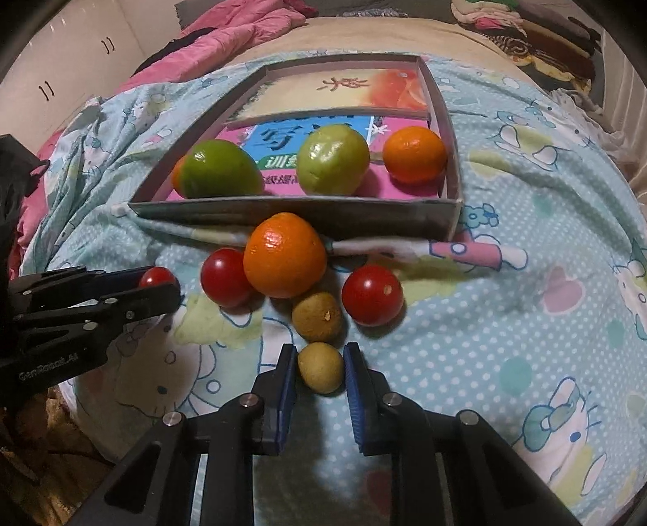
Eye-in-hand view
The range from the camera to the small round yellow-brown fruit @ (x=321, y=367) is 100 mm.
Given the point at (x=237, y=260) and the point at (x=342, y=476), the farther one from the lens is the point at (x=237, y=260).
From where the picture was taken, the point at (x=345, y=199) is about 107 mm away.
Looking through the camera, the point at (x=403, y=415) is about 65 mm away.
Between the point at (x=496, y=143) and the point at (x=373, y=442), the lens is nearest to the point at (x=373, y=442).
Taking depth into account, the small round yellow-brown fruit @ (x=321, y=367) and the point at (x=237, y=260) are 68 mm apart.
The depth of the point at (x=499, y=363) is 90 mm.
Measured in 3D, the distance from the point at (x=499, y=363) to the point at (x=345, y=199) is 103 mm.
